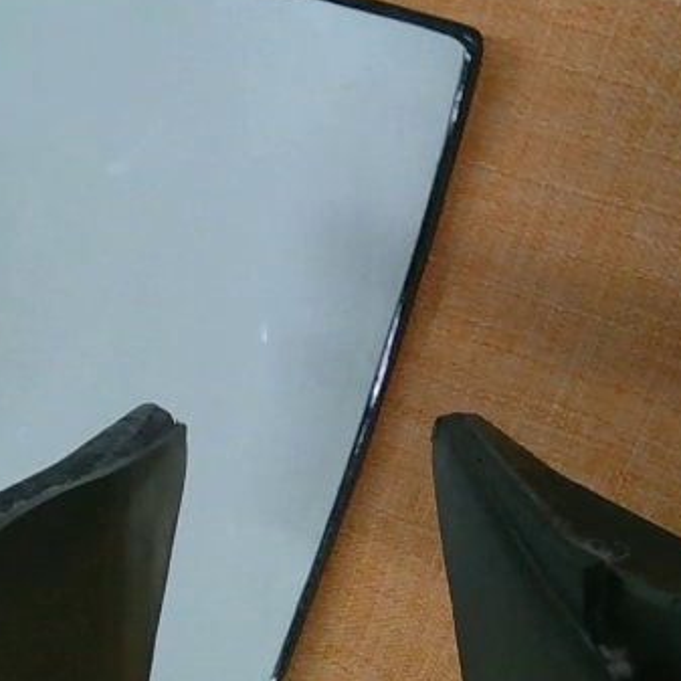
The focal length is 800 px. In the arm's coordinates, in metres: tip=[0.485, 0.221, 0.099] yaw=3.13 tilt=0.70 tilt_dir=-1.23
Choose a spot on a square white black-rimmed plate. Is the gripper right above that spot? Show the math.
Square white black-rimmed plate: at (83, 172)
Spot straight below the gripper: (377, 344)
Gap right in the picture: about -0.085 m
Gap up in the picture: about 0.043 m
Picture right, in the arm's axes = (cos(yaw), sin(yaw)) = (cos(3.13), sin(3.13)) = (-1.000, 0.012)
Picture up, in the arm's axes = (-sin(yaw), cos(yaw)) = (-0.012, -1.000)
Move = gap right * picture right + gap up * picture up = -0.085 * (-1.000, 0.012) + 0.043 * (-0.012, -1.000) = (0.084, -0.044) m
New position = tip + move = (0.485, 0.221) + (0.084, -0.044) = (0.569, 0.177) m
Length of the move = sqrt(0.084^2 + (-0.044)^2) = 0.095 m
Lined up (within 0.02 m)? 0.095 >= 0.02, so no
